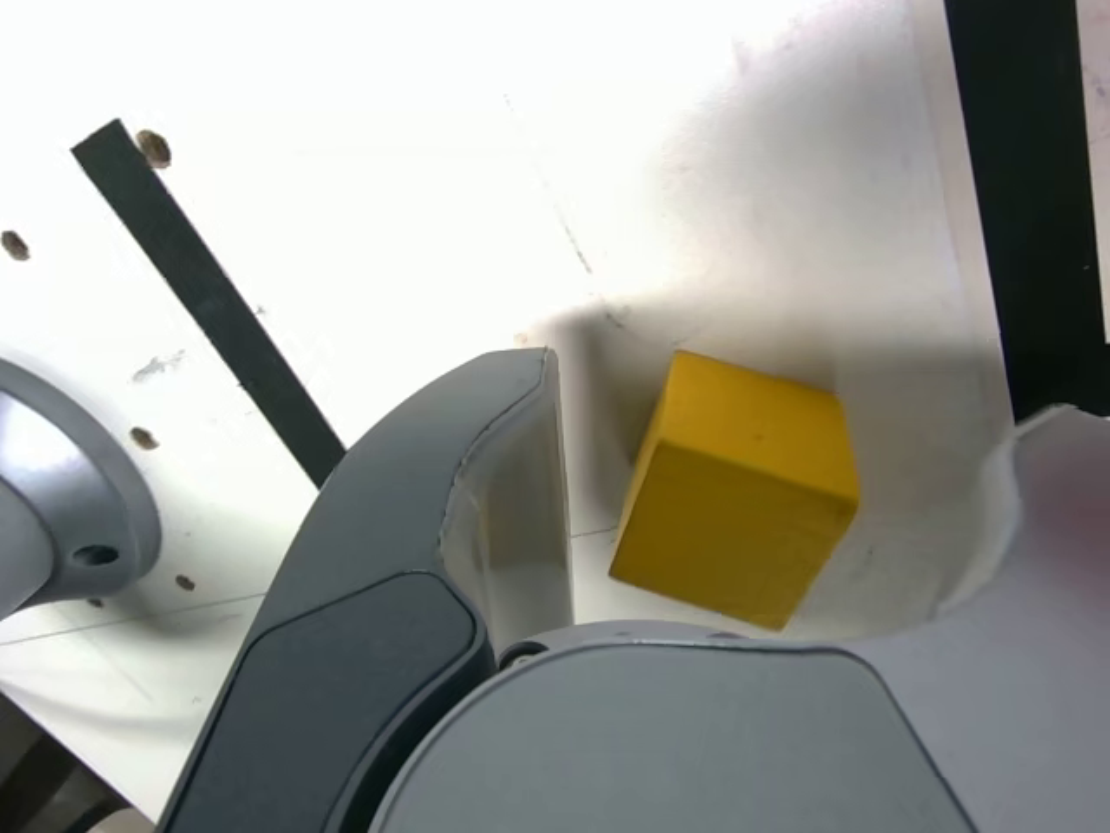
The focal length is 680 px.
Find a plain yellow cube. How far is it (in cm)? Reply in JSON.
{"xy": [741, 502], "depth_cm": 12.9}
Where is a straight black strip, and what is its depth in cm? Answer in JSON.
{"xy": [110, 157], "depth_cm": 17.0}
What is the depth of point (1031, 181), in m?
0.126
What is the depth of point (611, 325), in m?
0.163
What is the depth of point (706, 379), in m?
0.152
